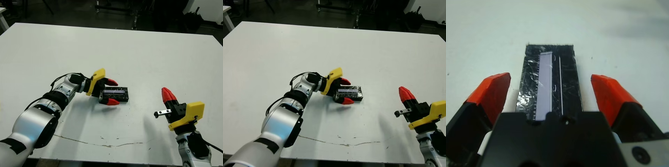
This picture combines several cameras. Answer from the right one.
**Question:** between the spot at (458,21) and the spot at (637,120) which is further from camera
**Answer:** The spot at (458,21)

**Question:** between the spot at (599,56) and the spot at (477,20) which is further from camera
**Answer:** The spot at (477,20)

**Question:** between the spot at (533,17) and the spot at (523,47) which is further from camera
**Answer:** The spot at (533,17)

**Question:** I'm checking: the spot at (453,31) further than 9 cm from the camera?
**Answer:** Yes

**Question:** What is the true 3D distance from the spot at (458,21) to the spot at (533,17) in cm?
**Answer:** ~13.7 cm

**Question:** From the spot at (637,120), how far is the spot at (453,31) in cm?
**Answer:** ~27.6 cm

